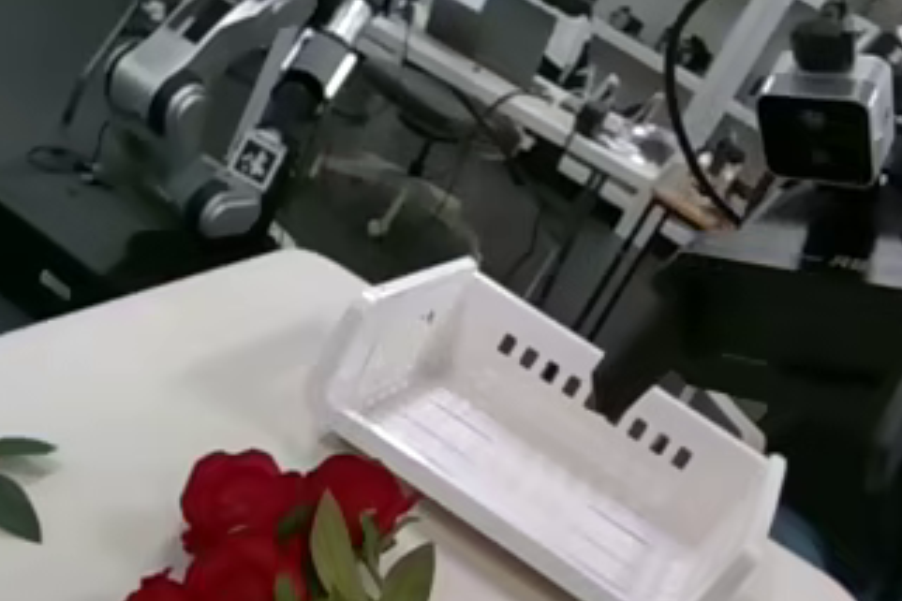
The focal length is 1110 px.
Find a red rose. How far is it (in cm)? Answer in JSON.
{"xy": [220, 495], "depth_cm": 68.0}
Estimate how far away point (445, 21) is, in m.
3.218
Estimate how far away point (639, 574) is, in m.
0.956
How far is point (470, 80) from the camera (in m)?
3.009
